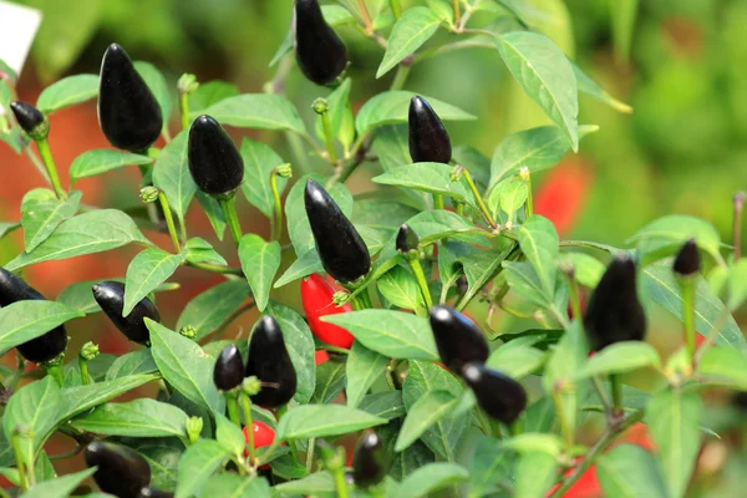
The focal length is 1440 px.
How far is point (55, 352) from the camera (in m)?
0.337
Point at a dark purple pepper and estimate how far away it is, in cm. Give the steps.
Location: (126, 103)
Edges: (110, 45), (140, 151)
Size in pixels = √((140 - 110)² + (151 - 45)²) = 110 px
Actual size ≈ 2.8 cm
Depth = focal length · actual size / size in pixels = 1440 · 2.8 / 110 = 36.7 cm
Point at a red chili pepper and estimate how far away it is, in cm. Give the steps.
Location: (324, 308)
Edges: (309, 277), (340, 346)
Size in pixels = √((340 - 309)² + (346 - 277)²) = 76 px
Actual size ≈ 1.9 cm
Depth = focal length · actual size / size in pixels = 1440 · 1.9 / 76 = 36.0 cm
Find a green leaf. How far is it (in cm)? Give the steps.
Location: (84, 238)
Edges: (5, 265), (133, 222)
Size in pixels = √((133 - 5)² + (265 - 222)²) = 135 px
Actual size ≈ 3.2 cm
Depth = focal length · actual size / size in pixels = 1440 · 3.2 / 135 = 34.1 cm
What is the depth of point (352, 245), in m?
0.321
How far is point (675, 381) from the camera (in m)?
0.274
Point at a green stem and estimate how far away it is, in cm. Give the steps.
Location: (51, 167)
Edges: (40, 140), (62, 199)
Size in pixels = √((62 - 40)² + (199 - 140)²) = 63 px
Actual size ≈ 1.6 cm
Depth = focal length · actual size / size in pixels = 1440 · 1.6 / 63 = 36.6 cm
